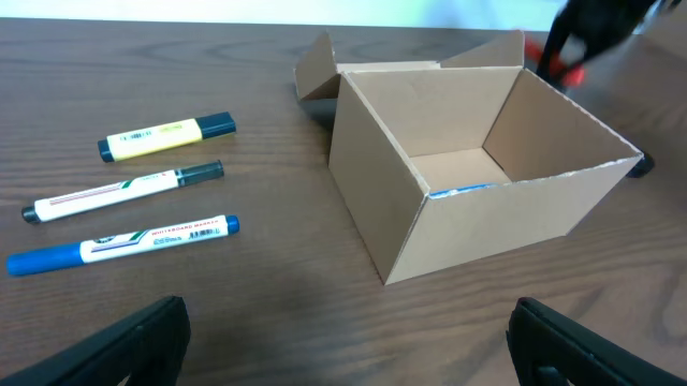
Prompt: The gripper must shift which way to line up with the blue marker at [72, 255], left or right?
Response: left

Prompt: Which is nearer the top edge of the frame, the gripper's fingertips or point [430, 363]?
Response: the gripper's fingertips

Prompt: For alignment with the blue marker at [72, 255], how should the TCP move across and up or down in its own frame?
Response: left: 7.0 inches, down: 2.4 inches

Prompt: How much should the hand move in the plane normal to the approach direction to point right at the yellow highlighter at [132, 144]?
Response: left: 7.3 inches, down: 0.8 inches

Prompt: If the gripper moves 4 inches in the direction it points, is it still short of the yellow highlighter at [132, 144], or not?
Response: yes

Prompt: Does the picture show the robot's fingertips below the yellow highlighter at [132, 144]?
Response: yes

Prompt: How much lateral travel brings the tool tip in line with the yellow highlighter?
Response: left: 7.3 inches

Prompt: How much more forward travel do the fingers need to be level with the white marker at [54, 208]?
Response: 5.7 inches

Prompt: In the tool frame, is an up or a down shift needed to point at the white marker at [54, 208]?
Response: down

